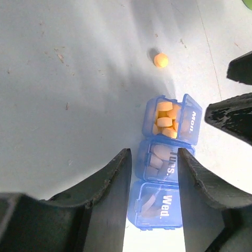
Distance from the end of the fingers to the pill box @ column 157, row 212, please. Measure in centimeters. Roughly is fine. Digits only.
4
